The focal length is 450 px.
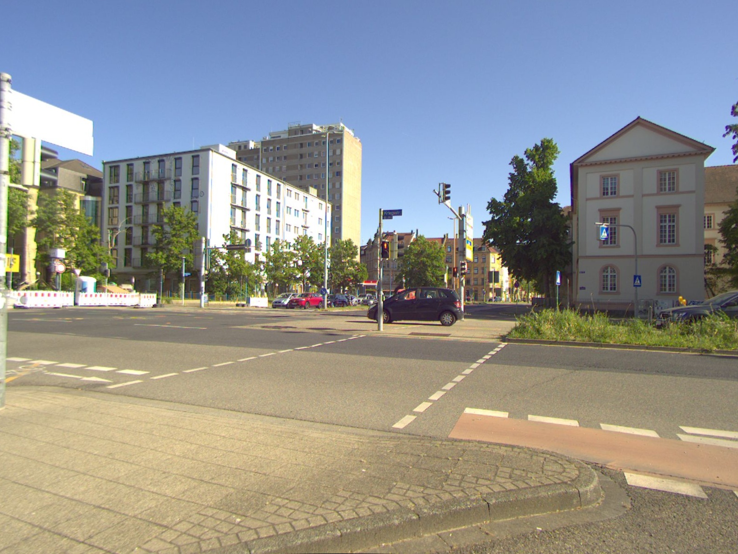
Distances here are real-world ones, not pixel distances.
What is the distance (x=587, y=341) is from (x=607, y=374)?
458cm

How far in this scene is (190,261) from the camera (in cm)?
5060

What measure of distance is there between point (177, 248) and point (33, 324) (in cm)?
4103

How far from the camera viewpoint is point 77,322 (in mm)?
14410

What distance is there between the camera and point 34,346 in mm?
9200

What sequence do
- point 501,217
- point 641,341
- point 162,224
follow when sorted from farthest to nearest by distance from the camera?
point 162,224 → point 501,217 → point 641,341

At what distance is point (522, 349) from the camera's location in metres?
10.8

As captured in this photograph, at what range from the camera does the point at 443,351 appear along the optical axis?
10139mm

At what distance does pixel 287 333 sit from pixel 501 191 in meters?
39.0

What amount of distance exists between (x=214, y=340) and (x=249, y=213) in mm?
55617

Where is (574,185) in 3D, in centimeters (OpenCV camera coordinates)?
(2170, -926, 4941)

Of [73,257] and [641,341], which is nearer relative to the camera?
[641,341]

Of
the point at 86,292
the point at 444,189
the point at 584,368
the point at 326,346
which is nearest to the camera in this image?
the point at 584,368

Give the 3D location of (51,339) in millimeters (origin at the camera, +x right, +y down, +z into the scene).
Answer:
(-7432, 1403, 10243)

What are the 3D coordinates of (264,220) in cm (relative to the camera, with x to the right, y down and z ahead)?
(-1582, -816, 6755)

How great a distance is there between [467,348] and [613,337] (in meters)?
4.40

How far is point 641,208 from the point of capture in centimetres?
3899

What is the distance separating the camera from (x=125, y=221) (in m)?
59.8

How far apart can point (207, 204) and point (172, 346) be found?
4939 cm

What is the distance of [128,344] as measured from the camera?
9847 mm

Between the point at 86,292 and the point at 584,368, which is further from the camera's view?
the point at 86,292

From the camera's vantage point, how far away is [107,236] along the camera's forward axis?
54582 mm

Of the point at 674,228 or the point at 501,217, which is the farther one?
the point at 501,217
